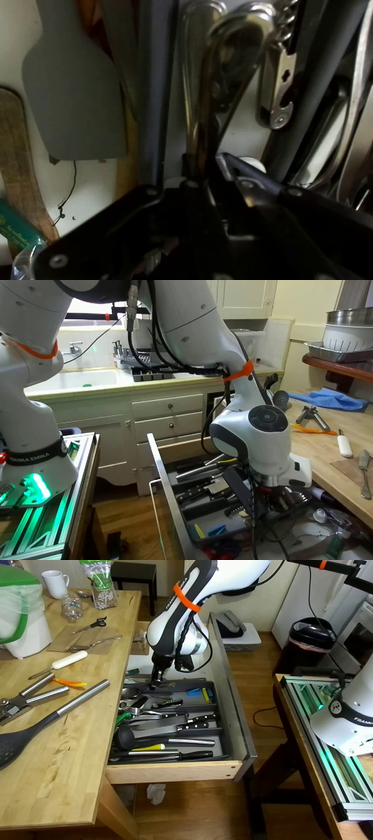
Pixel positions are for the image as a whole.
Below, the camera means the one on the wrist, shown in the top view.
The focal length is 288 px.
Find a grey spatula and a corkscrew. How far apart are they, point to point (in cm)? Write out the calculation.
Grey spatula: at (74, 102), depth ≈ 17.2 cm
Corkscrew: at (279, 94), depth ≈ 17.7 cm
Offset across the image ≈ 12.5 cm
Depth offset = 17.7 − 17.2 = 0.5 cm
Straight-line distance = √(offset across the image² + depth offset²) = √(12.5² + 0.5²) = 12.5 cm
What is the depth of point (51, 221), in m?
0.26
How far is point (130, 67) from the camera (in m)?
0.16
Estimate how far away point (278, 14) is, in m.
0.15
